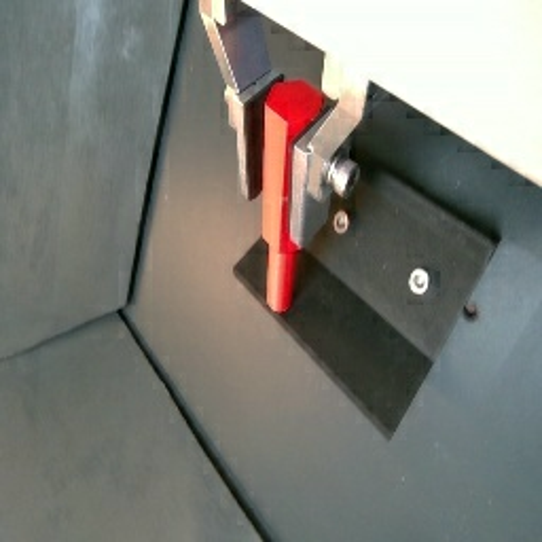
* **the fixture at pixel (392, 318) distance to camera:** 188 mm
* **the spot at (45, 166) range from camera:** 310 mm
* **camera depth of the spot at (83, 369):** 357 mm
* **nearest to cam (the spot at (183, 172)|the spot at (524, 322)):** the spot at (524, 322)
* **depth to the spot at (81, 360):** 363 mm
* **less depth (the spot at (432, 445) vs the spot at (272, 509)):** the spot at (432, 445)
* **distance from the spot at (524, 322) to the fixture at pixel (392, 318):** 60 mm
